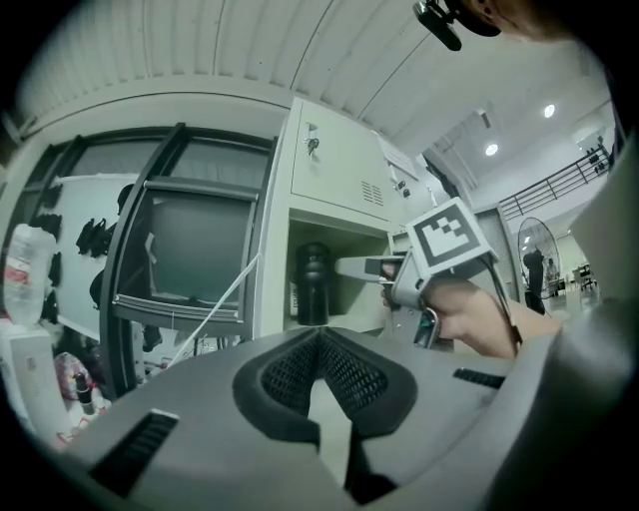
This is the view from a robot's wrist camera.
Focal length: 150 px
measured depth of pixel [314, 268]	34.7 centimeters.
measured depth of the bottle at [313, 284]	33.9 centimeters.
measured depth of pixel [244, 136]	120.7 centimeters.
measured depth of pixel [299, 233]	37.6 centimeters.
